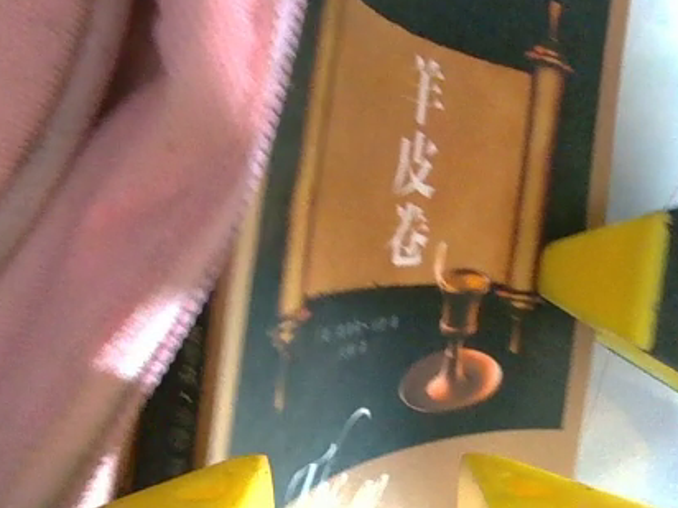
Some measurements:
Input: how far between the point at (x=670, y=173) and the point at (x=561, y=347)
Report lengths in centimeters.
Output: 9.4 cm
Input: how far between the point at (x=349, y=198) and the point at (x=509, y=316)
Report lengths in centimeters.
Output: 6.5 cm
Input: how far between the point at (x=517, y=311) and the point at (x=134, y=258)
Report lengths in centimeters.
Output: 12.5 cm
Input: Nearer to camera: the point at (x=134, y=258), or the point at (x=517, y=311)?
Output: the point at (x=134, y=258)
